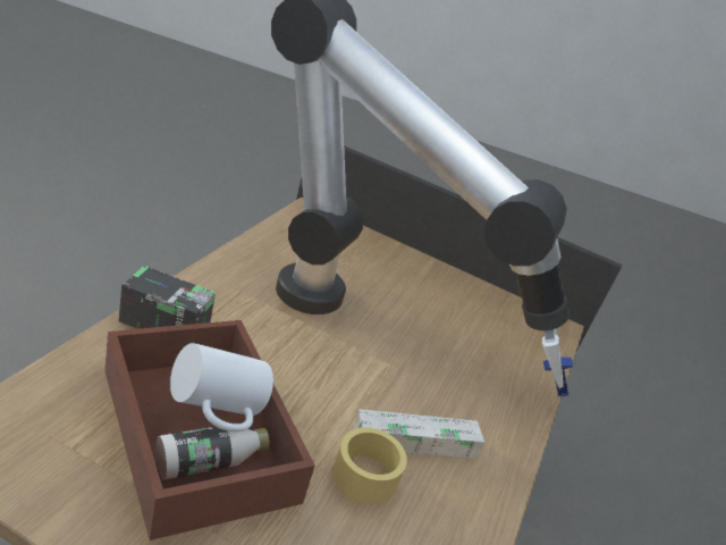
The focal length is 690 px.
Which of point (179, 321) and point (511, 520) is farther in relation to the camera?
point (179, 321)

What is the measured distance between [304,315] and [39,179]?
182.4 cm

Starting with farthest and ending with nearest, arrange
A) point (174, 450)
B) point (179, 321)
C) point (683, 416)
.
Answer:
point (683, 416), point (179, 321), point (174, 450)

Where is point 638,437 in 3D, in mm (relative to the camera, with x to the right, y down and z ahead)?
(897, 538, 2245)

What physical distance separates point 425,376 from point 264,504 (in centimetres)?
42.2

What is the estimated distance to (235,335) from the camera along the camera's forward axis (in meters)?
1.078

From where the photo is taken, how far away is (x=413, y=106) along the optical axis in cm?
103.0

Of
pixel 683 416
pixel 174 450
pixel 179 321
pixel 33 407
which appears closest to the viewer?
pixel 174 450

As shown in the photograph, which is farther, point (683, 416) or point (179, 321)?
point (683, 416)

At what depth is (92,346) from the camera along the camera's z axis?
105.9 centimetres

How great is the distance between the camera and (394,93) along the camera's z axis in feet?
3.399

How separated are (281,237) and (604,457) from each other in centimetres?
129.0

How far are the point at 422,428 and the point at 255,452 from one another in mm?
252

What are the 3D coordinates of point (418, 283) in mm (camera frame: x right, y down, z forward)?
(117, 23, 1466)

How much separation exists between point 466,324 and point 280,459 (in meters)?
0.563

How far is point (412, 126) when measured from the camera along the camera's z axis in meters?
1.031

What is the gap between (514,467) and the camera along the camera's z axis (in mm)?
1074

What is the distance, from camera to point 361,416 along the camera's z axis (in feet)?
3.366

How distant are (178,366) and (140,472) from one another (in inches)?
5.82

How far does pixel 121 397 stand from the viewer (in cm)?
91.6

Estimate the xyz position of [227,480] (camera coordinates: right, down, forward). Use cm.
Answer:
(-16.1, 24.8, 82.0)

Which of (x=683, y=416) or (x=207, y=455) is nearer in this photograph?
(x=207, y=455)

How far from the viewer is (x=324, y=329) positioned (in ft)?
4.086
